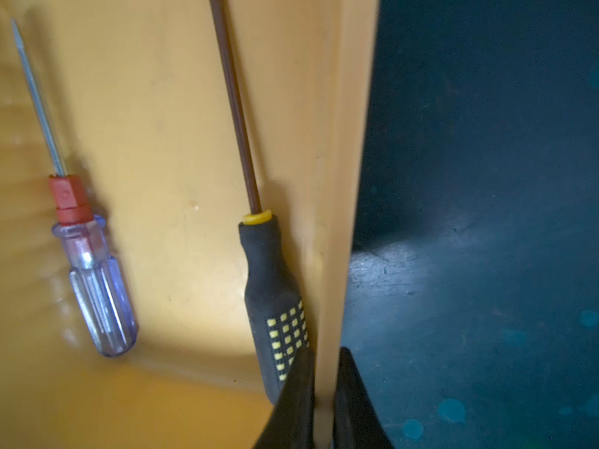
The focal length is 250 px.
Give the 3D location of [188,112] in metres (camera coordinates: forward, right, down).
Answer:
(0.121, -0.052, -0.049)

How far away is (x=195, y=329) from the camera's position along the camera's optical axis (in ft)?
0.522

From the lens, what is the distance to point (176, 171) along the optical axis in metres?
0.131

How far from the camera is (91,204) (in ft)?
0.489

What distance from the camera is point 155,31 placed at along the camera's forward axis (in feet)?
0.375

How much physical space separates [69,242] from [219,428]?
0.411 feet

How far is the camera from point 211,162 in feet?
0.412

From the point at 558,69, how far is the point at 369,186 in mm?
85

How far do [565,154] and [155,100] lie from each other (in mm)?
187

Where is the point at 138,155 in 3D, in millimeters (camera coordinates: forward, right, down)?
(133, -82, -33)

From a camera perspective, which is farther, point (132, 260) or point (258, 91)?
point (132, 260)

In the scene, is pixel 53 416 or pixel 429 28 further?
pixel 53 416

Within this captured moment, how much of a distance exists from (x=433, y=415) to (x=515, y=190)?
139 mm

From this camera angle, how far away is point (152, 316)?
164 mm

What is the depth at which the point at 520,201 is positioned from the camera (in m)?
0.112

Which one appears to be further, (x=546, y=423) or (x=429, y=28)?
(x=546, y=423)

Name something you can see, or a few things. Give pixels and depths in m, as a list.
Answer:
- red-collared screwdriver (83, 249): 0.145 m
- black-and-yellow screwdriver (273, 295): 0.118 m

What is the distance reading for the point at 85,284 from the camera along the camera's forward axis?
151 mm
